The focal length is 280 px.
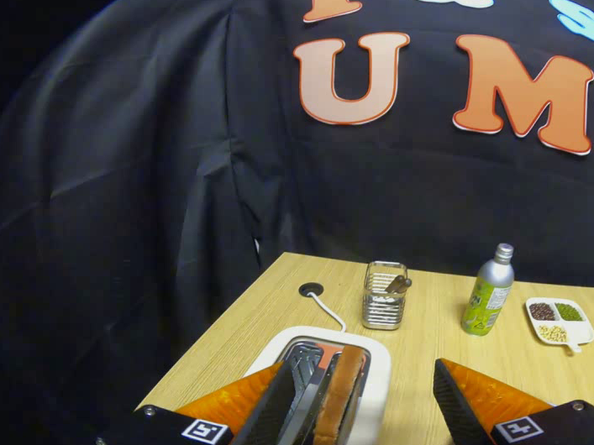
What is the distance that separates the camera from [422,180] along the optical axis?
0.64m

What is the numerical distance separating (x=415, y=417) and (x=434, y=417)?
0.091 feet

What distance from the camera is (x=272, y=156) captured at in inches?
34.48

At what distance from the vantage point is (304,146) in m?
0.79

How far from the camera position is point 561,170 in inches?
16.44

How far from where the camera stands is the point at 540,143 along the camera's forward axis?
1.405 feet

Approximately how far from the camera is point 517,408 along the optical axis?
0.05 meters

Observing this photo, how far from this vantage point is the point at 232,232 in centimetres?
90.8

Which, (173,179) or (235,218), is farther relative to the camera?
(235,218)

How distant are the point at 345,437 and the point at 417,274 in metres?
0.55

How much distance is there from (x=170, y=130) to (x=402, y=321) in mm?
781

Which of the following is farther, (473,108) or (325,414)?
(473,108)

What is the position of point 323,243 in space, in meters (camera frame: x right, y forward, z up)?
(0.086, 0.911, -0.081)

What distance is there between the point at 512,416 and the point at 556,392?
411 mm

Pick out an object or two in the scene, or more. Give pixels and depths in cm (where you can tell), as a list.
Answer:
- green label (488, 291): 34.6 cm
- white cable (326, 308)
- wire mesh holder (384, 295)

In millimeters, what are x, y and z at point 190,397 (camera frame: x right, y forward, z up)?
(-185, 313, -285)

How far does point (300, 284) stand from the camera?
0.61 meters
